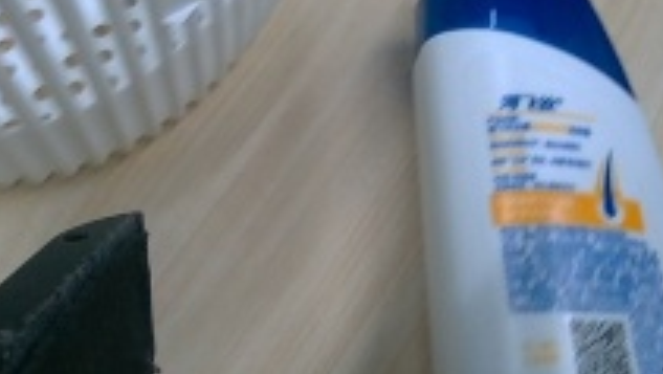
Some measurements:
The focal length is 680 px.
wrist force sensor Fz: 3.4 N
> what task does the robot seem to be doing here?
It may be about to pick up the bottle and perhaps put it in the basket, but one frame isn't enough to be sure.
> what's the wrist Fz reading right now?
The wrist force sensor reads 3.4 N on Fz.
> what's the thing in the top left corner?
It's a white ribbed plastic basket or container with holes in it.
> Where along the depth axis is the spot at [560, 224], counting from the camera? I need it in inches. Just the number.
5.4
> Say the depth of the bottle at [554, 300]. I need it in inches. Just the number.
5.2
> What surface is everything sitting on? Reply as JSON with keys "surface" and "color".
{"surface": "wood-grain tabletop or floor", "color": "light beige"}
